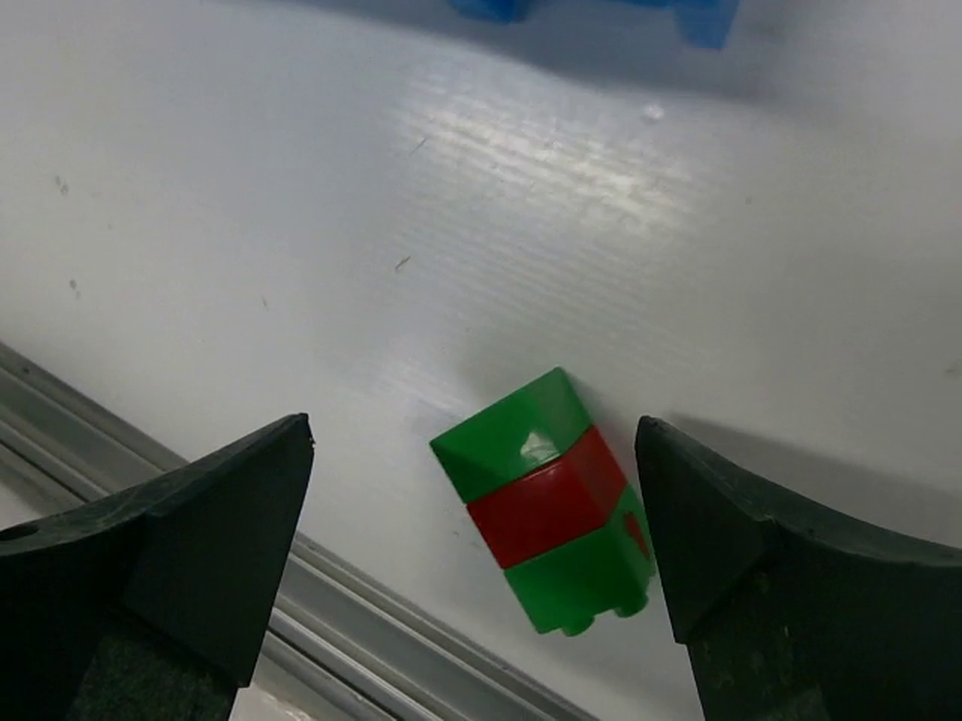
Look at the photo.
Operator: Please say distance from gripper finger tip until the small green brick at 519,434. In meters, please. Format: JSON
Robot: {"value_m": 0.013}
